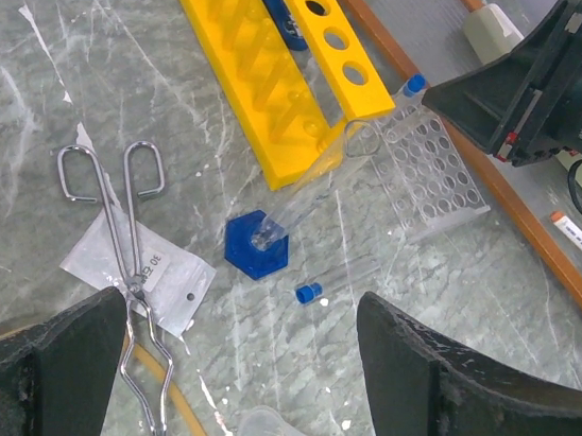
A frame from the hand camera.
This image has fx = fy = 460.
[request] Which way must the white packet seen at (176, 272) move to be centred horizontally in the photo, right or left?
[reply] right
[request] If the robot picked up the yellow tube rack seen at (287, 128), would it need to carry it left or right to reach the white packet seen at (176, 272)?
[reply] left
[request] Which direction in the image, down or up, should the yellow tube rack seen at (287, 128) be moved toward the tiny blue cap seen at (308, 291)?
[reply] down
